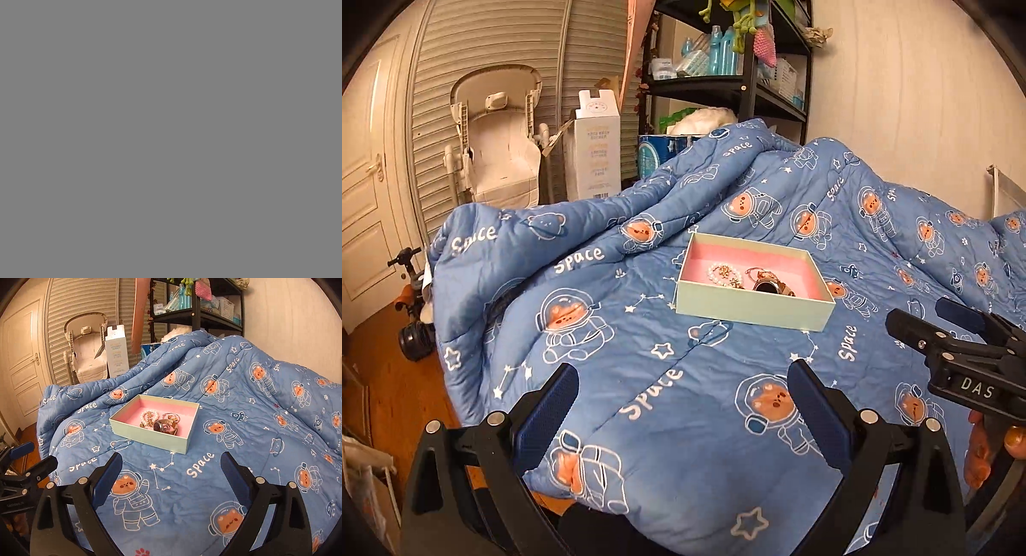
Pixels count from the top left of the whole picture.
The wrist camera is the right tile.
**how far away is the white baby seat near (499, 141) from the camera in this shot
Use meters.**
0.895 meters

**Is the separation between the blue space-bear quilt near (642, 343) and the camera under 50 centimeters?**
yes

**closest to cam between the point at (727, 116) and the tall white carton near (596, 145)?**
the tall white carton near (596, 145)

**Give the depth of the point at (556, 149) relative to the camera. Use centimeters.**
113.5 centimeters

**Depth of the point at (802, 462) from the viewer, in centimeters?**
16.1 centimeters

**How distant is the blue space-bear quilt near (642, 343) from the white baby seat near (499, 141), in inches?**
51.8 inches

